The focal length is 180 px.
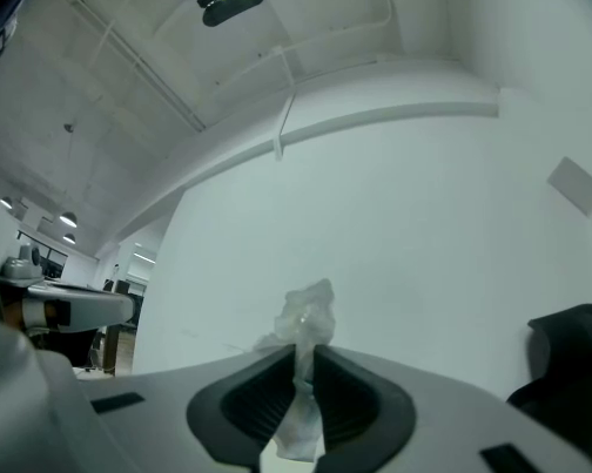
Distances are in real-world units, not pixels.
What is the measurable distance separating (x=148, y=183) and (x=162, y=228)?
1360 mm

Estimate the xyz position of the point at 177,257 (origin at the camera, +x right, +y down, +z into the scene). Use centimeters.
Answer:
(-75.3, 11.9, 101.7)

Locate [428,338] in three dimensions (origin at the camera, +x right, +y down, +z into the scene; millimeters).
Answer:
(323, 244, 323)

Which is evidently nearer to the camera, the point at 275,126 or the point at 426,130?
the point at 426,130

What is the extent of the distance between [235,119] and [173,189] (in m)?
1.048

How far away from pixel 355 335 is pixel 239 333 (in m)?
0.404

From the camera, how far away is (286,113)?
3.940 feet

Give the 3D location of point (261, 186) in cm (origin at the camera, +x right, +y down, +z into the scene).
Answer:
(-18.6, -27.2, 94.1)

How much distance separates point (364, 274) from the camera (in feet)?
1.579

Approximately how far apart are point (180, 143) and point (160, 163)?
706 millimetres

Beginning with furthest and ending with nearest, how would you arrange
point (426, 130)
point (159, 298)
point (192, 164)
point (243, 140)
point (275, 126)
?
point (192, 164) → point (243, 140) → point (275, 126) → point (159, 298) → point (426, 130)

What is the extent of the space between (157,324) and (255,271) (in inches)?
30.63

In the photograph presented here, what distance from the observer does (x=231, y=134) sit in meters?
1.569

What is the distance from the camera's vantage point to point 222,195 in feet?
3.610

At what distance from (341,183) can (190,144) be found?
256.7 centimetres

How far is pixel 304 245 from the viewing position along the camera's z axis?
2.049 ft

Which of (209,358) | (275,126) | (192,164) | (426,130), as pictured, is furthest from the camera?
(192,164)

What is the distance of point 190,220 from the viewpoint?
3.828ft

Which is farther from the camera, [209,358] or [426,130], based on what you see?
[426,130]

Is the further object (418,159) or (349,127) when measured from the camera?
(349,127)

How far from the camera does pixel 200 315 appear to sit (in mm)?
696

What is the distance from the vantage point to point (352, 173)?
0.701 meters

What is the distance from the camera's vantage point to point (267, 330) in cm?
52.2
